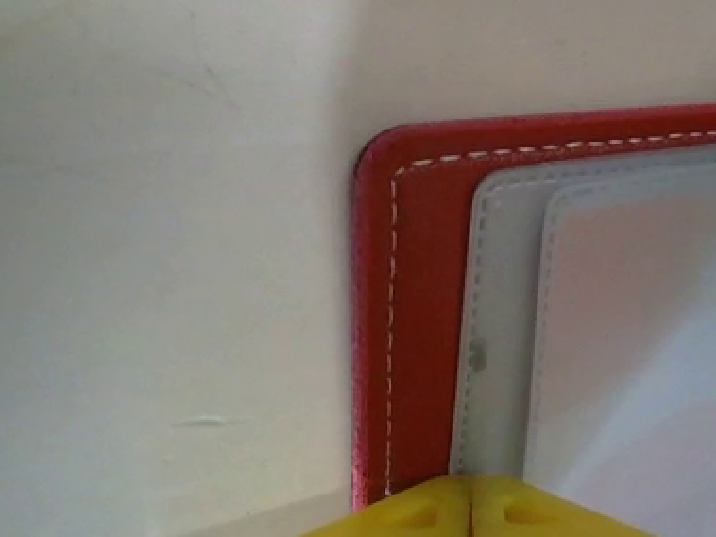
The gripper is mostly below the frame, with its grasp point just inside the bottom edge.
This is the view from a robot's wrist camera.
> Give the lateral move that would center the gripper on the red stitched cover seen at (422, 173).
Left: 5mm.
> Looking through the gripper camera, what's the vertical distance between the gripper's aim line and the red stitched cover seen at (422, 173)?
Up: 46mm.
